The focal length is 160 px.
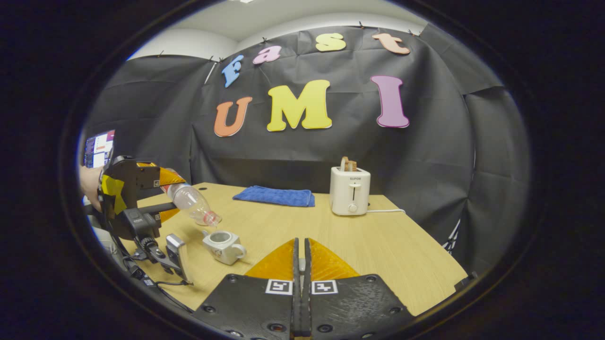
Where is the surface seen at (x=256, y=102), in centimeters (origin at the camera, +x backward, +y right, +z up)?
(-79.7, -29.3, 49.9)

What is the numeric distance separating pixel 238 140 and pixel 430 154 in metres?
1.043

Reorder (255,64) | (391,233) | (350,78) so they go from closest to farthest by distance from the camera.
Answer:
(391,233)
(350,78)
(255,64)

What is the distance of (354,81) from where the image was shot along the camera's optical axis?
578 mm

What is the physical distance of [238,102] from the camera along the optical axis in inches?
33.14

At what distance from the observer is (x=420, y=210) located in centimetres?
54.6

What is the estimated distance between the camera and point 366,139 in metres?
0.609

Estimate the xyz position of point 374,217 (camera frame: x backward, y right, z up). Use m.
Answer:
(-0.449, 0.237, -0.169)

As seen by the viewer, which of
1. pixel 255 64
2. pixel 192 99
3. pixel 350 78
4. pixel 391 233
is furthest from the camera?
pixel 192 99

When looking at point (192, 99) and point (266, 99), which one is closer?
point (266, 99)

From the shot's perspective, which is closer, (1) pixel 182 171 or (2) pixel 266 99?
(2) pixel 266 99

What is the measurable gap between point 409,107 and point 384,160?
0.312 meters

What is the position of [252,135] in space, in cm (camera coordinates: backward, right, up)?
(-81.3, -30.2, 25.6)

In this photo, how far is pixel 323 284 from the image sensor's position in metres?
0.062

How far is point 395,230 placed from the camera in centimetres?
34.5

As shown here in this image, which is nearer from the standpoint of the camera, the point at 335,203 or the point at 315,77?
the point at 335,203

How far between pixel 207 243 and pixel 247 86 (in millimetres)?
1049

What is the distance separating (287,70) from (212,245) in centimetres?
100.1

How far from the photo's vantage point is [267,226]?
0.412m

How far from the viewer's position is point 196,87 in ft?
2.873

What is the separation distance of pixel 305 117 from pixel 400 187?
0.600 meters

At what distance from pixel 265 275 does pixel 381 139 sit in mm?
672

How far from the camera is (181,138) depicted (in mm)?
875
